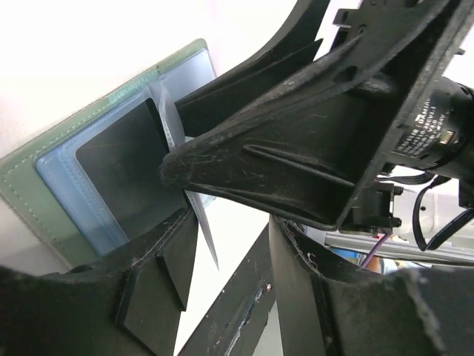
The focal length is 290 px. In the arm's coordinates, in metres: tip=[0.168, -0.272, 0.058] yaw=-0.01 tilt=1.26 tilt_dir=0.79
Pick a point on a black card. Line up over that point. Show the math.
Black card: at (121, 159)
Spot straight below the gripper: (231, 212)
Gap right in the image ≈ -0.023 m
Gap up in the image ≈ 0.027 m
Image right, in the arm's axes = (cos(yaw), sin(yaw)) = (cos(-0.01), sin(-0.01)) = (1.000, -0.010)
Image up, in the arm's axes = (-sin(yaw), cos(yaw)) = (0.010, 1.000)
Move = gap right × image right + gap up × image up = -0.023 × (1.000, -0.010) + 0.027 × (0.010, 1.000) = (-0.023, 0.027) m
New position = tip + move = (0.168, -0.272) + (-0.023, 0.027) = (0.145, -0.245) m
Distance to move = √((-0.023)² + 0.027²) = 0.035 m
Already lined up (within 0.02 m)? 0.035 ≥ 0.02, so no
